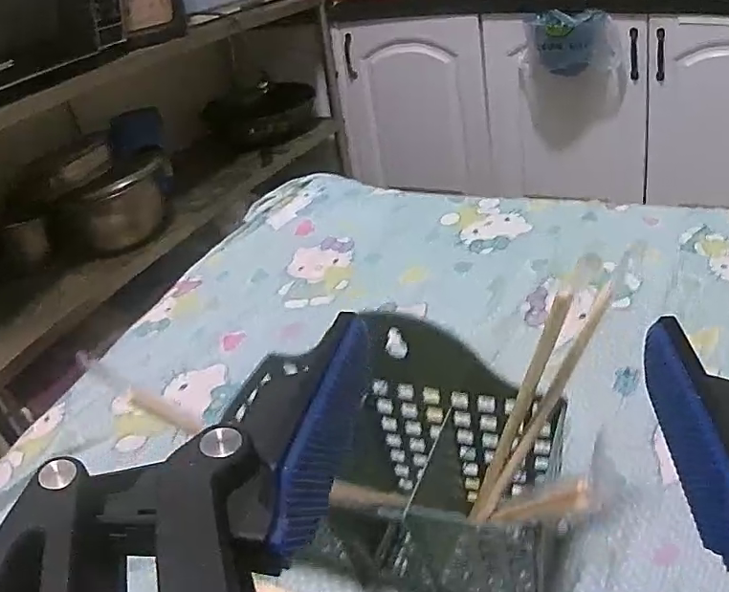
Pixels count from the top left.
I'm wondering how far the green utensil basket at (455, 472) is from the spot at pixel (620, 82). No need to be exact. -> 121 cm
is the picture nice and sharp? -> no, it's a bit blurry
I want to know how far the spot at pixel (275, 435) is from the spot at pixel (435, 265). No need to be exact. -> 54 cm
How far does the camera sit from the spot at pixel (325, 319)? No need to be exact. -> 58 cm
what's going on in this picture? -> a gripper with blue-padded fingers is reaching toward a dark green perforated basket with wooden sticks in it, on a table with a light blue hello kitty cloth in a kitchen.
